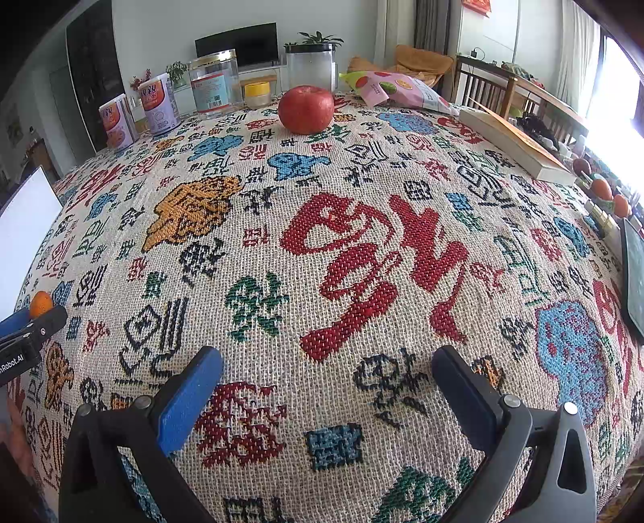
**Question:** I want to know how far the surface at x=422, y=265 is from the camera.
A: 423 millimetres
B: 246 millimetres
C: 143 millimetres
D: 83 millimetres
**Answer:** C: 143 millimetres

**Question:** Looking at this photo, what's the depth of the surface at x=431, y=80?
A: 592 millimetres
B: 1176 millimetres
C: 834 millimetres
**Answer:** B: 1176 millimetres

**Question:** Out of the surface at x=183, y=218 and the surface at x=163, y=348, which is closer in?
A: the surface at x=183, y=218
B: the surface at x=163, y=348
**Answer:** B: the surface at x=163, y=348

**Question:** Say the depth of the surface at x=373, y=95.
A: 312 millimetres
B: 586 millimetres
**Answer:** A: 312 millimetres

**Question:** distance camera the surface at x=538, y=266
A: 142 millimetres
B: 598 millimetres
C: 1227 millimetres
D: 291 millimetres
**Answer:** A: 142 millimetres

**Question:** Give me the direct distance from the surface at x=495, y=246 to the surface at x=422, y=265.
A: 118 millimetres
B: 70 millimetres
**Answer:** B: 70 millimetres

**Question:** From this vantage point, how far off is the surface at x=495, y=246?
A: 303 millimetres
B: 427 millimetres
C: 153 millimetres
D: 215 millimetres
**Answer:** C: 153 millimetres

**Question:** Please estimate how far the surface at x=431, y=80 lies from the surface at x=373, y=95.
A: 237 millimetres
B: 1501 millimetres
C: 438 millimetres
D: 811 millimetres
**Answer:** B: 1501 millimetres

